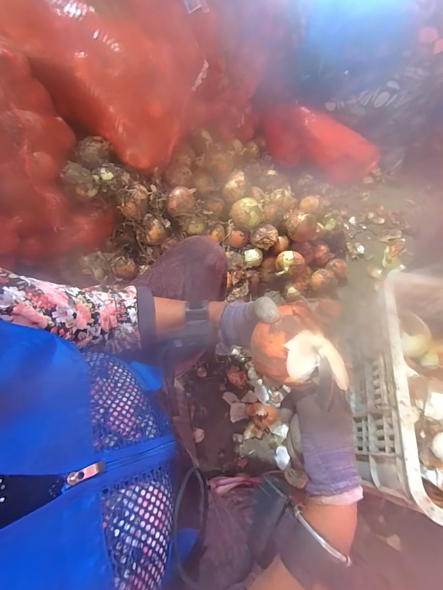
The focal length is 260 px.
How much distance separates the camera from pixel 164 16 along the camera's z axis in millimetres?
602

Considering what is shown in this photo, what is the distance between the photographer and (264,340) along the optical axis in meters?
0.288

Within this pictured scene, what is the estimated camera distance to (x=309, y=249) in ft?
2.812

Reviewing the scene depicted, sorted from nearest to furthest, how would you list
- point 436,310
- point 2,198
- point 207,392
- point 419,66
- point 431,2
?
1. point 436,310
2. point 2,198
3. point 207,392
4. point 431,2
5. point 419,66

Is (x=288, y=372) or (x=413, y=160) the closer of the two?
(x=288, y=372)

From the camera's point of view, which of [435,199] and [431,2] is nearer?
[431,2]

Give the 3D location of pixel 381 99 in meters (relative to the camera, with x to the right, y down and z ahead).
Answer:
(0.656, -0.799, 1.055)

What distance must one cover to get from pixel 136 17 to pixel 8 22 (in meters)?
0.283

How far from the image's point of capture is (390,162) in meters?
1.219

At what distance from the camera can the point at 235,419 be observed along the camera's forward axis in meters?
0.725

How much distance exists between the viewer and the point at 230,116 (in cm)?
110.3

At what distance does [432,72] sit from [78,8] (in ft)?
4.108

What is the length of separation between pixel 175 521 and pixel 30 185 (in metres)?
0.679

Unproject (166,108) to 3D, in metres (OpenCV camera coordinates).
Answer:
(-0.143, -0.482, 0.663)

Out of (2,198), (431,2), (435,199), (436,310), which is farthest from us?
(435,199)

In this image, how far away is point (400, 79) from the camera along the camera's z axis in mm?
1007

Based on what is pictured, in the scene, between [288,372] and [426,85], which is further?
[426,85]

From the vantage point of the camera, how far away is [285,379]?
291 mm

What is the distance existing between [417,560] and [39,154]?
1293 millimetres

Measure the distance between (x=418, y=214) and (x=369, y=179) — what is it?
0.861 ft

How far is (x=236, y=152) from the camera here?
0.803 metres

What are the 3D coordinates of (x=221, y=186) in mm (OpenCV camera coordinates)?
(1, -343, 812)

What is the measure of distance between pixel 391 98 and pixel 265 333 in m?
1.319
